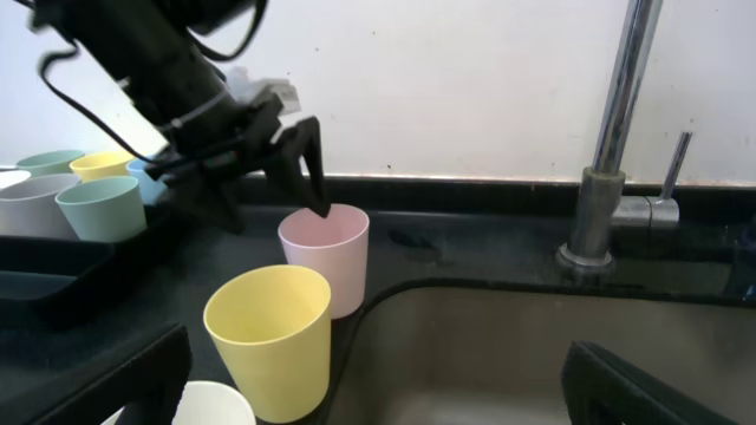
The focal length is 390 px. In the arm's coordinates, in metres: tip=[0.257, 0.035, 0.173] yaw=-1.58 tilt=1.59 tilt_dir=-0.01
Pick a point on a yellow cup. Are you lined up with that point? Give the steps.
Yellow cup: pixel (266, 311)
Spot straight below the gripper: below the image
Offset right in the image: about -0.089 m
Offset up in the image: about 0.141 m
Image right, in the arm's axes = (cos(yaw), sin(yaw)) = (cos(-1.58), sin(-1.58)) = (-0.009, -1.000)
Image up, in the arm's axes = (-sin(yaw), cos(yaw)) = (1.000, -0.009)
Move = offset right * image right + offset up * image up = -0.089 * (-0.009, -1.000) + 0.141 * (1.000, -0.009) = (0.142, 0.088) m
Target = tip + move = (0.257, 0.035) + (0.142, 0.088) = (0.399, 0.123) m
Distance to move = sqrt(0.142^2 + 0.088^2) = 0.167 m
Lined up (within 0.02 m)? 0.167 >= 0.02, so no
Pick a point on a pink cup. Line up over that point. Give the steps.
Pink cup: pixel (321, 234)
Spot straight below the gripper: below the image
Offset right in the image: about -0.063 m
Offset up in the image: about 0.241 m
Image right, in the arm's axes = (cos(yaw), sin(yaw)) = (cos(-1.58), sin(-1.58)) = (-0.009, -1.000)
Image up, in the arm's axes = (-sin(yaw), cos(yaw)) = (1.000, -0.009)
Move = offset right * image right + offset up * image up = -0.063 * (-0.009, -1.000) + 0.241 * (1.000, -0.009) = (0.242, 0.061) m
Target = tip + move = (0.257, 0.035) + (0.242, 0.061) = (0.499, 0.096) m
Distance to move = sqrt(0.242^2 + 0.061^2) = 0.250 m
Lined up before the move (within 0.02 m)? 0.250 >= 0.02, so no
